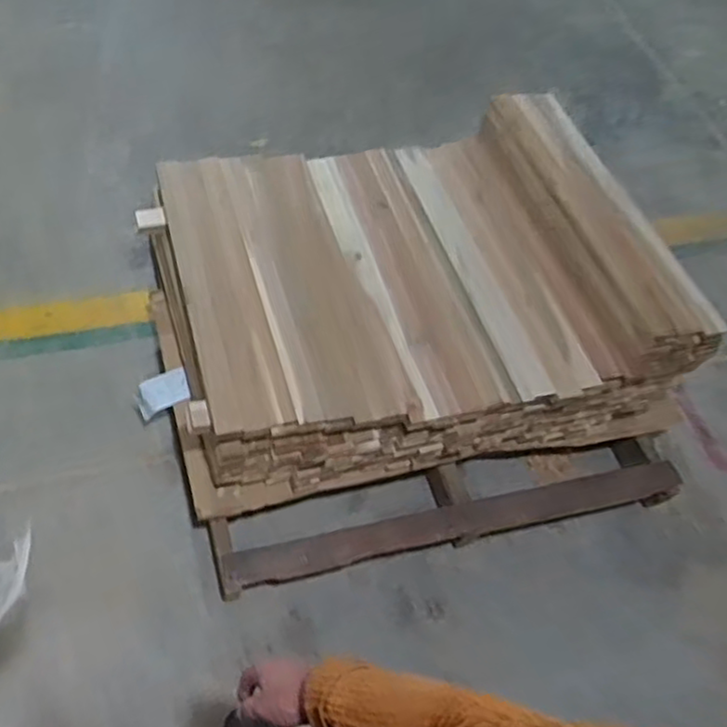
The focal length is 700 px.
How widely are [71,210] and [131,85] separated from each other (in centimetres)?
48.2

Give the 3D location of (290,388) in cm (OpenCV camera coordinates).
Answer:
(-13.9, 4.5, 129.1)

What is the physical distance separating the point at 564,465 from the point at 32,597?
1164 millimetres

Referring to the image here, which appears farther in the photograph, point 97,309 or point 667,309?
point 97,309

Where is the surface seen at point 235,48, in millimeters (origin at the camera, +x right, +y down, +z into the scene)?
(-389, -959, 2050)

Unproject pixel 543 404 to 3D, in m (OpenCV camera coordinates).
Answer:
(0.329, 0.073, 1.404)

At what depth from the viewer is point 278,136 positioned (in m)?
2.01

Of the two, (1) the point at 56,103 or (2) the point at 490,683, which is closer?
(2) the point at 490,683

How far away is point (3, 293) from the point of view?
1.63 metres

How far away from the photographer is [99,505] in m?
1.31

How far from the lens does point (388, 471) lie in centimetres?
147.6

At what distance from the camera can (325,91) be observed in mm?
2047

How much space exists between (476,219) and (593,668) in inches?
37.00

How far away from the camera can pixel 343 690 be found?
580 millimetres

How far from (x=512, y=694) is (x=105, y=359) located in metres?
1.06

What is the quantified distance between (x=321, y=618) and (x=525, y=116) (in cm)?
115.9

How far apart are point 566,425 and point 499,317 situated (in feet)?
0.93

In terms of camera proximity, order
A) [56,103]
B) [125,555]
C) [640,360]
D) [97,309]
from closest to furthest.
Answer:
1. [125,555]
2. [640,360]
3. [97,309]
4. [56,103]

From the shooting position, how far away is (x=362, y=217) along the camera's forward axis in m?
1.56

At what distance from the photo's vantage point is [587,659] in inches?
55.94

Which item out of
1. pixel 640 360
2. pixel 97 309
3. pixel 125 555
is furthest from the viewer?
pixel 97 309

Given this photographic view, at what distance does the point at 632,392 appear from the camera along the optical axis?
1.52 metres
